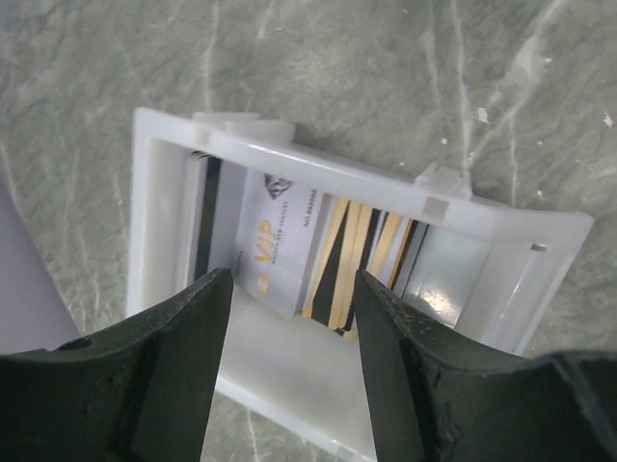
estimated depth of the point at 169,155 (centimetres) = 16.0
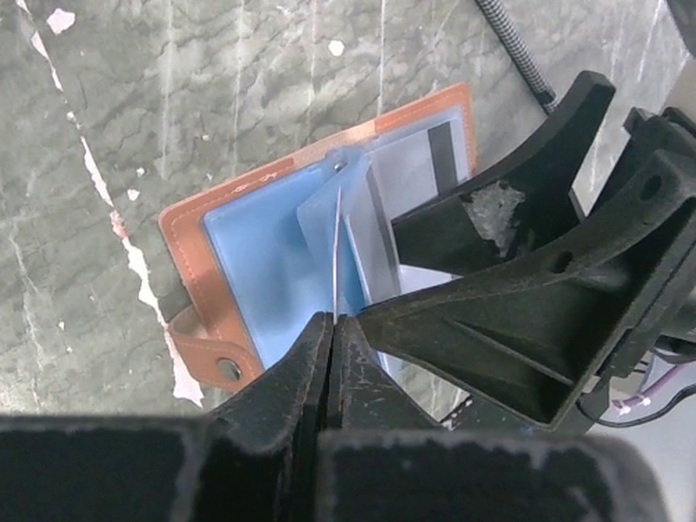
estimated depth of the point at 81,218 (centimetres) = 19.0
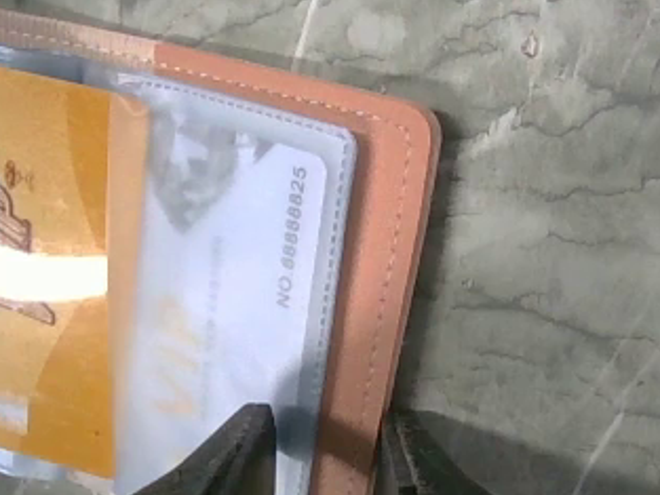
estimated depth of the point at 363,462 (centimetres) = 14.9
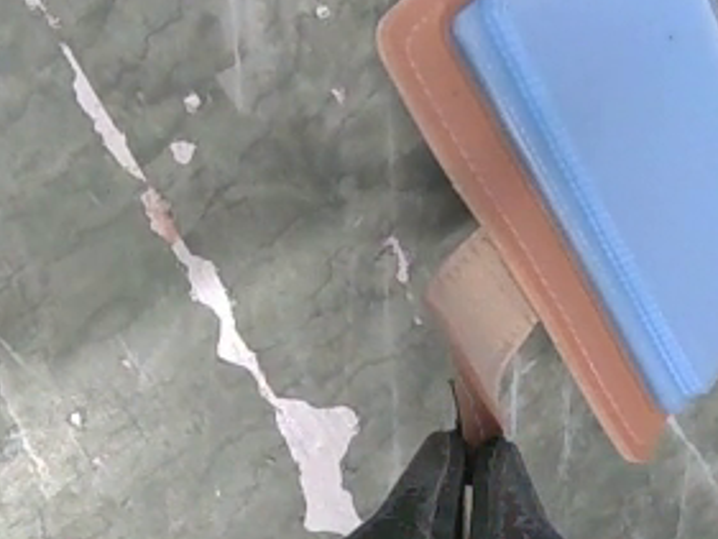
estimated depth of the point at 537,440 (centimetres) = 22.9
